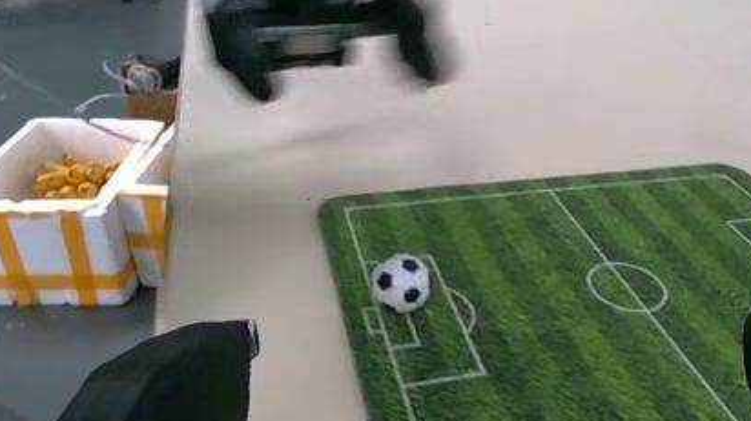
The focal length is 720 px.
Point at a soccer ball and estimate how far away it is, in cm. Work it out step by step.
Location: (401, 287)
Endpoints: (401, 254), (401, 312)
Span in pixels = 312 − 254 = 58 px
Actual span ≈ 2.1 cm
Distance from the camera = focal length × actual span ÷ span in pixels = 720 × 2.1 ÷ 58 = 26.1 cm
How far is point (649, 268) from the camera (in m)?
0.30
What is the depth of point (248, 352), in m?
0.10
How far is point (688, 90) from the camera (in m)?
0.49
